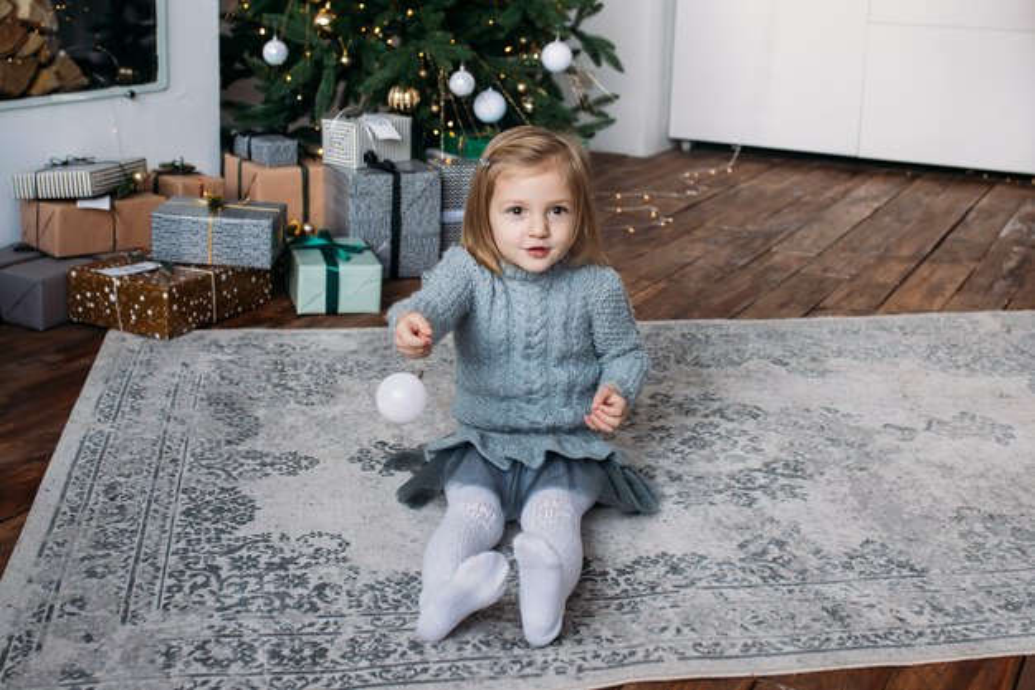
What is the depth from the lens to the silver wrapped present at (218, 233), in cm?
271.1
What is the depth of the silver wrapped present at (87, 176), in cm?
279.5
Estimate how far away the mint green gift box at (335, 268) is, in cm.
277.9
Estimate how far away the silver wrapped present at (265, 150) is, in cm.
318.4
